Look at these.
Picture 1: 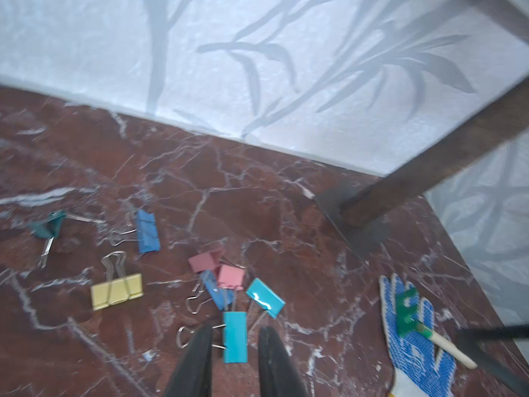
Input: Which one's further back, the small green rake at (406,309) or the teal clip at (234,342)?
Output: the small green rake
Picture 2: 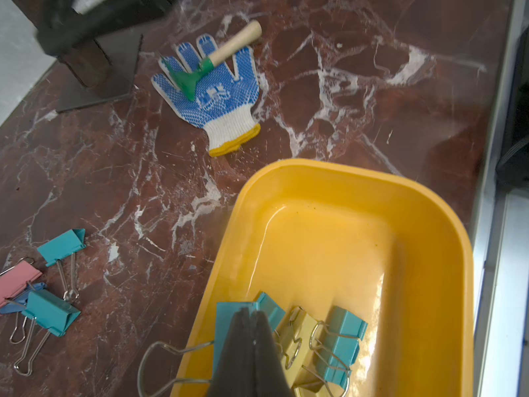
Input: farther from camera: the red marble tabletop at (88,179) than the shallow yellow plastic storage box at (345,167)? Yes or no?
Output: yes
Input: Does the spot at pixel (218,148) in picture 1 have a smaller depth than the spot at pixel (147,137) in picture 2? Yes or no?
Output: no
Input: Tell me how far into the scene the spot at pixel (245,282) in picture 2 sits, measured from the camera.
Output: 8.6 inches
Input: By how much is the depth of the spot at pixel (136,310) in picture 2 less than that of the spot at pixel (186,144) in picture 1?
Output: 8.9 inches
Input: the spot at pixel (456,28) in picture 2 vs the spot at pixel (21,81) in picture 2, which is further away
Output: the spot at pixel (21,81) in picture 2
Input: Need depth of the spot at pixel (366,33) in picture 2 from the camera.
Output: 12.6 inches
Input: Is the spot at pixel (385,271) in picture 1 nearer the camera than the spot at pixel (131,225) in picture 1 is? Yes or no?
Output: no
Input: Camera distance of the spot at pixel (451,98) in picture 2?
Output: 10.5 inches
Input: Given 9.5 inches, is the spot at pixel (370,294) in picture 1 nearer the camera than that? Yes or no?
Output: no
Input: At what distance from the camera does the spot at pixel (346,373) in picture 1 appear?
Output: 14.6 inches
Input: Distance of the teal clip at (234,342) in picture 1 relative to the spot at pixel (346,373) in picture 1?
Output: 7.0 inches
